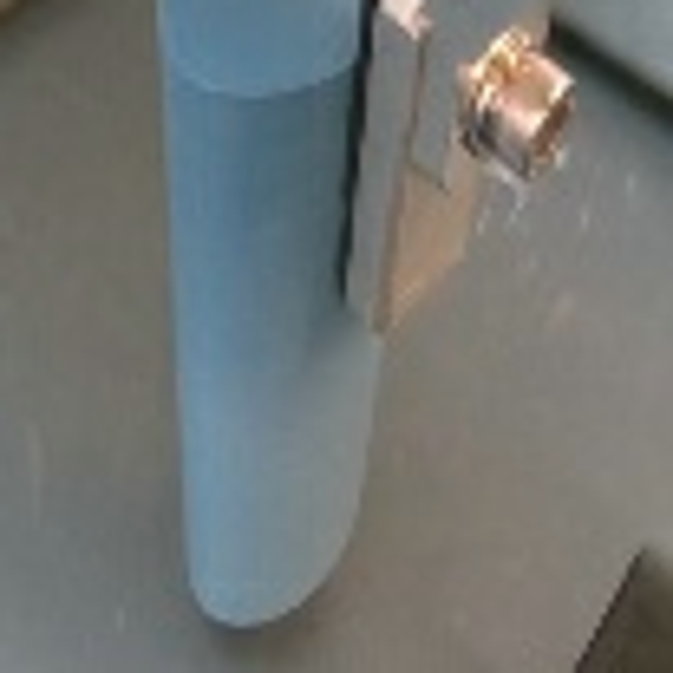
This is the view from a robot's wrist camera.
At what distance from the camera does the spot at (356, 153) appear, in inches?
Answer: Looks like 5.1 in.
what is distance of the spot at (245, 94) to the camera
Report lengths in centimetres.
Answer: I'd estimate 11.8 cm.
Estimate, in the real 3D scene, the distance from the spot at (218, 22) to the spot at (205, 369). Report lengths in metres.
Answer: It comes to 0.042 m.
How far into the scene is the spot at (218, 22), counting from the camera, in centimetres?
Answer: The spot at (218, 22) sits about 12.3 cm away.
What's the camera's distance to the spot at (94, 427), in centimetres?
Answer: About 23.7 cm from the camera.
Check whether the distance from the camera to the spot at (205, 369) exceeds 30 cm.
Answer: no
